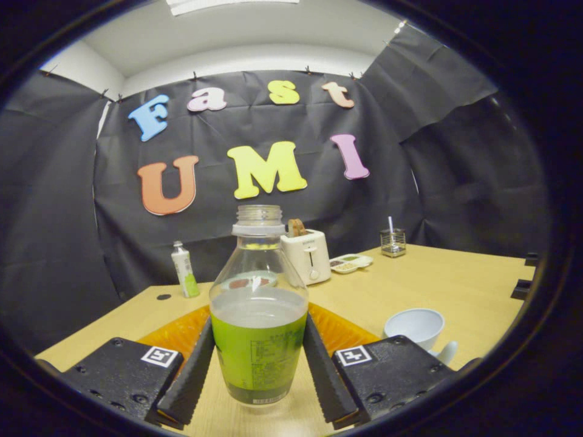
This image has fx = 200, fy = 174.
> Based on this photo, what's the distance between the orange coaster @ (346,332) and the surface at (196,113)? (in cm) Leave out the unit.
117.6
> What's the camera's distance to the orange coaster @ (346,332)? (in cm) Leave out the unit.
9.2
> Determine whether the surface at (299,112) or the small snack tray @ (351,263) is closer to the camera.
small snack tray @ (351,263)
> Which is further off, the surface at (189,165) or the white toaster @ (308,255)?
surface at (189,165)
